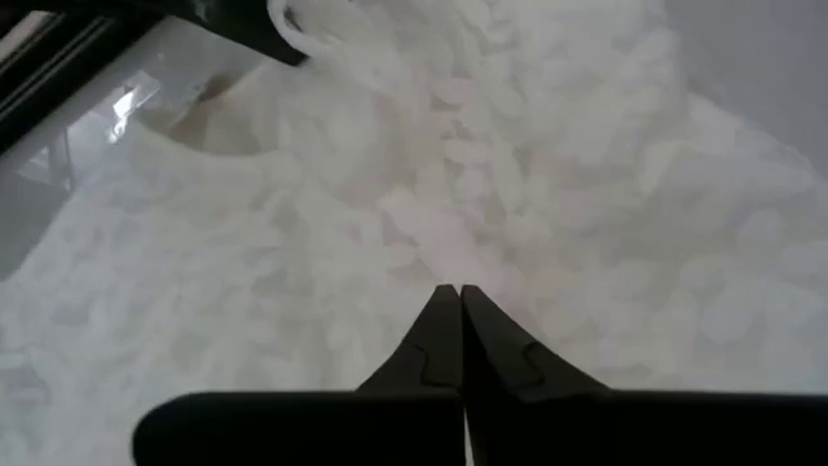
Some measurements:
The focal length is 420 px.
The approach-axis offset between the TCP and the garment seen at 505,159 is 6 cm.
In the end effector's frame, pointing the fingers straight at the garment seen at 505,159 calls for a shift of 2 cm to the right and 3 cm up.
